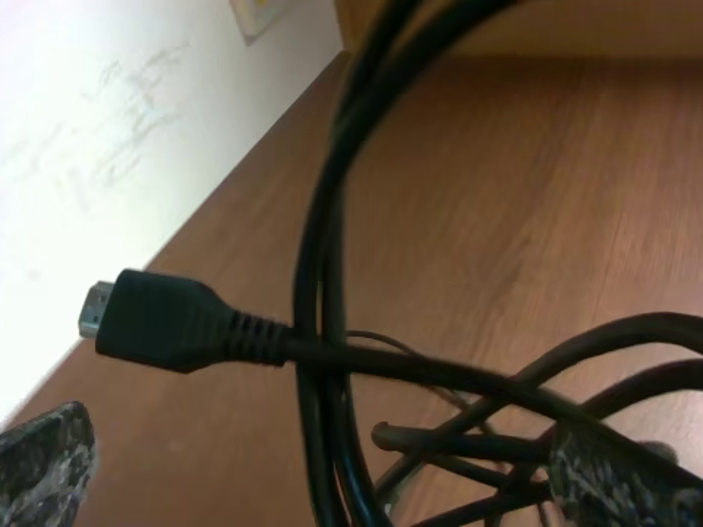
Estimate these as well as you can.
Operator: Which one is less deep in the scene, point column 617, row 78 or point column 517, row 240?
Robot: point column 517, row 240
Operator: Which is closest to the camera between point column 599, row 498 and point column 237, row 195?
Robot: point column 599, row 498
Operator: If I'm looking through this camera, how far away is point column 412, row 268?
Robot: 50.6 cm
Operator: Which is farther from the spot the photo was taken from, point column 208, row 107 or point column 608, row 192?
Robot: point column 208, row 107
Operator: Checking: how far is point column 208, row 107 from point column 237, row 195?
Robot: 12.2 cm
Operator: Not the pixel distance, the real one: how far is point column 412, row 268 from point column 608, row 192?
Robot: 22.8 cm
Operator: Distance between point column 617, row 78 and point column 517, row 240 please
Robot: 32.7 cm
